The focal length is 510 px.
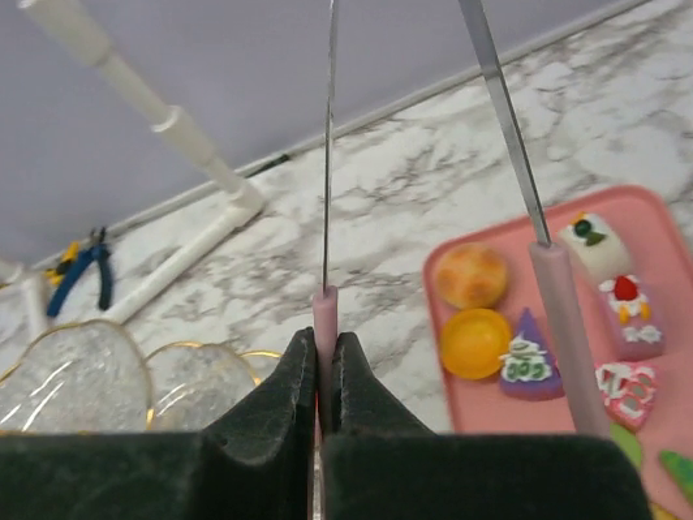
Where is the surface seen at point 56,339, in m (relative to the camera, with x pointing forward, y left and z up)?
(0.337, 0.193, -0.053)

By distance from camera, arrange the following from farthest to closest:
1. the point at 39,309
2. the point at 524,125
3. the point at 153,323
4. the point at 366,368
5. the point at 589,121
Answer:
the point at 39,309, the point at 153,323, the point at 524,125, the point at 589,121, the point at 366,368

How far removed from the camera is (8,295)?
0.848m

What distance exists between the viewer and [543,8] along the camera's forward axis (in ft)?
1.875

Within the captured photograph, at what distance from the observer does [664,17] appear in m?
0.526

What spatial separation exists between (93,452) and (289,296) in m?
0.553

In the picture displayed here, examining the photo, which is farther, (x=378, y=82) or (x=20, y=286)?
(x=20, y=286)

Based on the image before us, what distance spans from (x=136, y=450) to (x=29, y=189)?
81.9cm

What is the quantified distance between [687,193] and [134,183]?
669 millimetres

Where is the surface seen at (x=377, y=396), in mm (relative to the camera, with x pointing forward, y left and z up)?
(93, -6, -25)

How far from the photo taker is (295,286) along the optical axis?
23.10 inches

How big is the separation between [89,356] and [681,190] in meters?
0.487

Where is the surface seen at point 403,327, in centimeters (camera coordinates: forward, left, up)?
(50.3, -5.6, -6.7)

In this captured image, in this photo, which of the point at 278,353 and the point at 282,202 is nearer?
the point at 278,353

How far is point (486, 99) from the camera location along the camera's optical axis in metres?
0.584

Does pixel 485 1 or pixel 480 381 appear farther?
pixel 485 1

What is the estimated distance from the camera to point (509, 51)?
59.8cm

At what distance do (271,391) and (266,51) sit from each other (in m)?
0.558

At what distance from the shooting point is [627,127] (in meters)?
0.491

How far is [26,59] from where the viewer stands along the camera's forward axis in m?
0.558

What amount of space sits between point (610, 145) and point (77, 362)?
0.491 metres

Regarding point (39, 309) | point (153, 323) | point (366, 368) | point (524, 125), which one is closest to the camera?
point (366, 368)

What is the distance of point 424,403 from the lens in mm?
460
